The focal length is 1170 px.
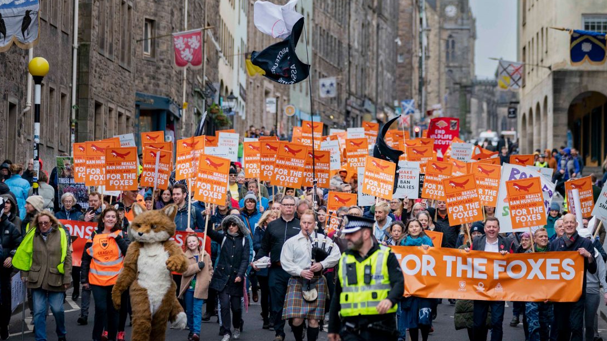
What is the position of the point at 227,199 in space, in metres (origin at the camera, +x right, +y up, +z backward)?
(-1.27, -0.48, -19.56)

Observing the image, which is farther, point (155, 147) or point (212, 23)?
point (212, 23)

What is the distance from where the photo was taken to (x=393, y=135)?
31664 mm

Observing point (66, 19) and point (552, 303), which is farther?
point (66, 19)

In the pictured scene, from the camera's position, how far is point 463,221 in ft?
54.0

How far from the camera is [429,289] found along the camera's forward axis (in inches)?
556

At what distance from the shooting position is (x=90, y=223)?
54.4 ft

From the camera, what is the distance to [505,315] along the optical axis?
18.2 meters

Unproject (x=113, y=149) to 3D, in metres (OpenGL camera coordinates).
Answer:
(-3.14, 0.35, -19.44)

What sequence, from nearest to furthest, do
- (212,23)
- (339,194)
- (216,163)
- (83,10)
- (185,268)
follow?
1. (185,268)
2. (216,163)
3. (339,194)
4. (83,10)
5. (212,23)

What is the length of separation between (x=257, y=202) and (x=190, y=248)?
225 inches

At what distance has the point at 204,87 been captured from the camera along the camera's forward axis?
160 ft

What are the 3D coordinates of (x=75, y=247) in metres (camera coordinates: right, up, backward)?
(-3.23, -1.09, -16.61)

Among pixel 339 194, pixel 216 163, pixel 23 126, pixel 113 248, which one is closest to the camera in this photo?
pixel 113 248

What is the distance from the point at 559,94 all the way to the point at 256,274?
39.0 m

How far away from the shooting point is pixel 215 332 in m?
15.3

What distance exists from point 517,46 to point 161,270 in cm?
5911

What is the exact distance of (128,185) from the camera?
19504mm

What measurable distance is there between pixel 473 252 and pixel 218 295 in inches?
126

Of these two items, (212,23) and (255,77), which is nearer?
(212,23)

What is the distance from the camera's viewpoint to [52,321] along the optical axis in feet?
53.2

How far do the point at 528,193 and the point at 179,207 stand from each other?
471 cm

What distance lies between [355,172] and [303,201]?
1240cm
